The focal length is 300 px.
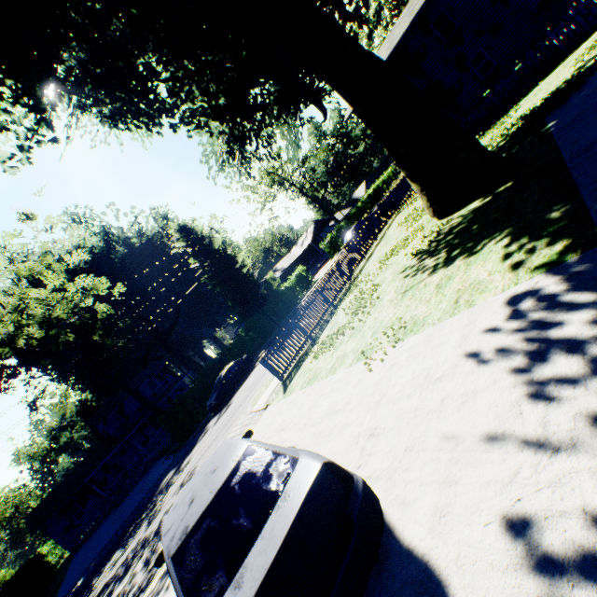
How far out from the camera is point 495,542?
2.28 metres

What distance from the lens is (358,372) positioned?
6668 mm

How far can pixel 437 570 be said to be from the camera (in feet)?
8.10

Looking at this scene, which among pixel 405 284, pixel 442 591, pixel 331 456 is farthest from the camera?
pixel 405 284

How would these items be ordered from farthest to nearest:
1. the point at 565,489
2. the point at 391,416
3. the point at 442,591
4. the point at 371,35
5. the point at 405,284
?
the point at 371,35 > the point at 405,284 > the point at 391,416 > the point at 442,591 > the point at 565,489

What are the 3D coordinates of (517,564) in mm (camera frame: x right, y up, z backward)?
(1529, -1861, -2086)

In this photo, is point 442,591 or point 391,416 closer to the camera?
point 442,591

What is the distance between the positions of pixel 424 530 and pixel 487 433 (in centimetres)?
111

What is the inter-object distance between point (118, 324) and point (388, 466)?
35.7 m

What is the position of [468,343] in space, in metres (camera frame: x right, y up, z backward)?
(2.45, -0.65, -4.29)

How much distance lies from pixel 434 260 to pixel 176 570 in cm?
796

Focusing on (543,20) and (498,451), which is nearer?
(498,451)

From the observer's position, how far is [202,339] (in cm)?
7119

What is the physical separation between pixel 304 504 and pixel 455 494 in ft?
4.75

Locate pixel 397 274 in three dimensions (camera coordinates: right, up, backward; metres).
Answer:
(3.30, 0.79, -9.93)

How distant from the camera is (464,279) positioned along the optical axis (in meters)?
5.87

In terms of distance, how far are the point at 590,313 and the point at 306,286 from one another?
113ft

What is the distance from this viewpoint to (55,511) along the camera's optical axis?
101ft

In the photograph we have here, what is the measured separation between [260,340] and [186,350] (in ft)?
129

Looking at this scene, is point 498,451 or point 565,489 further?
point 498,451

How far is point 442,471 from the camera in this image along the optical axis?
311 cm

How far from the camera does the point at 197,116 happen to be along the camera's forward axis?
1407 cm

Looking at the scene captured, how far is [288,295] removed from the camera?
117ft
